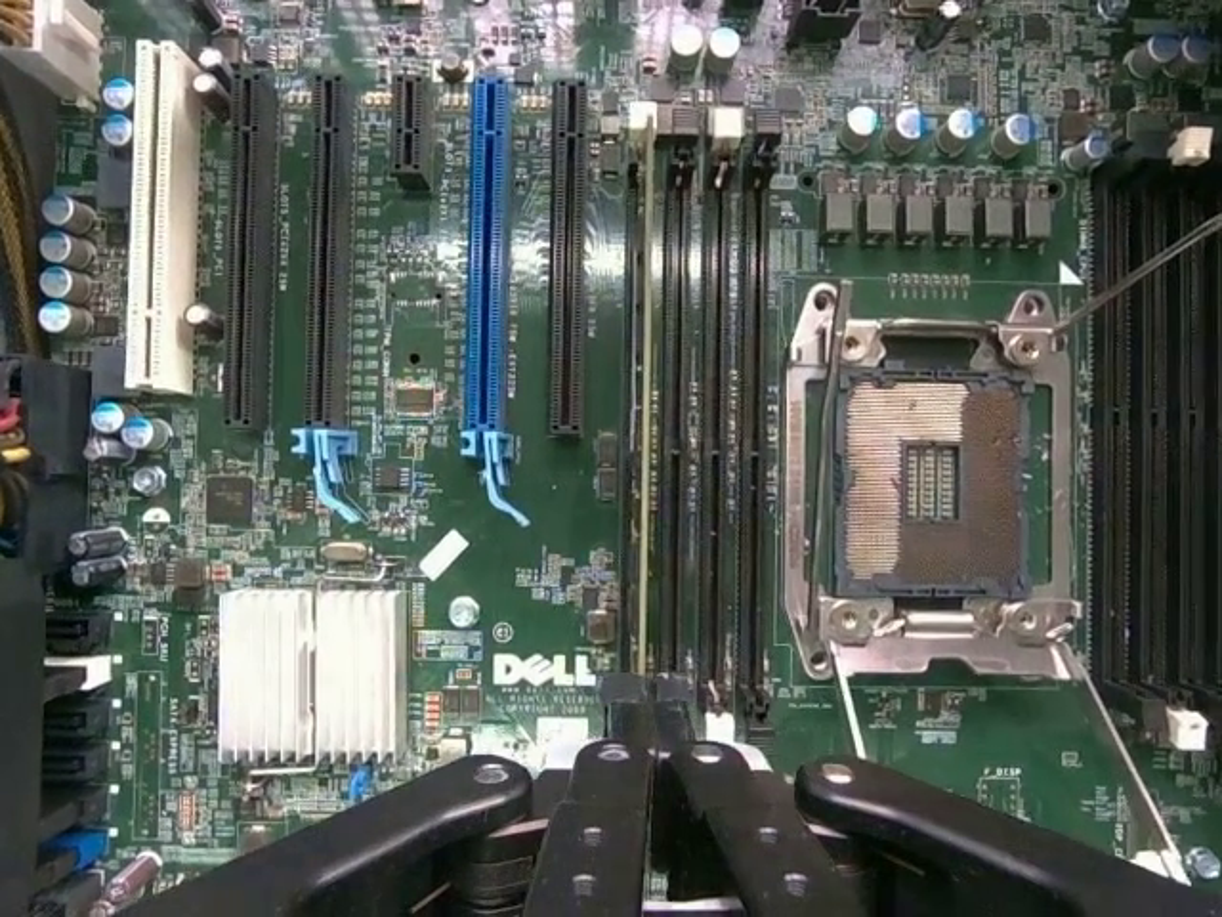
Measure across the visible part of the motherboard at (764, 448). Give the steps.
Physical size ≈ 29.0 cm
Edge pixels: (83, 448), (1209, 448)
Size in pixels = 1209 − 83 = 1126 px
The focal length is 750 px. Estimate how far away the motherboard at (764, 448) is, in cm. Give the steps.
Depth = focal length × physical size ÷ size in pixels = 750 × 29.0 ÷ 1126 = 19.3 cm
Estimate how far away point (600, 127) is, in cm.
19.6
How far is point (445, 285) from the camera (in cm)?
19.7
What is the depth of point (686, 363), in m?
0.194
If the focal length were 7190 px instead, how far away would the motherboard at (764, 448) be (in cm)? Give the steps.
Depth = focal length × physical size ÷ size in pixels = 7190 × 29.0 ÷ 1126 = 185.2 cm
